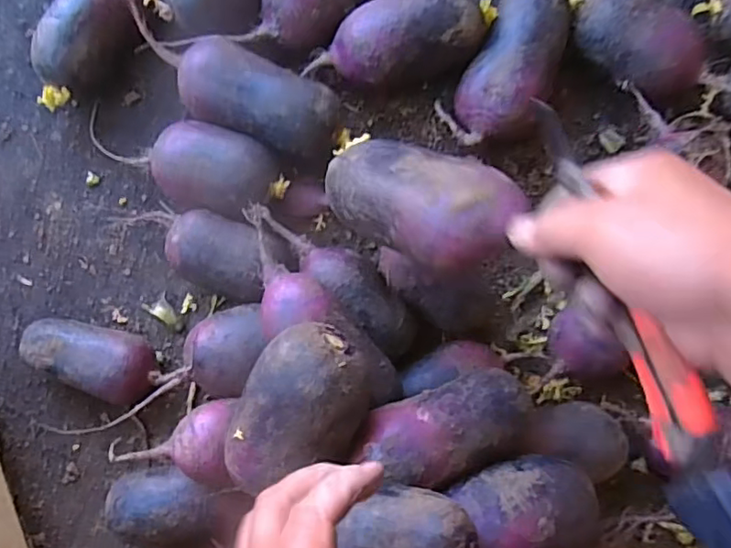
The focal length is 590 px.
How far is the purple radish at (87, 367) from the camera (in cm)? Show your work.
Edges: (18, 346), (153, 380)
True size ~ 11.8 cm
Size in the image = sqrt((153 - 18)**2 + (380 - 346)**2) = 139 px
Depth = focal length * true size / size in the image = 590 * 11.8 / 139 = 50.1 cm
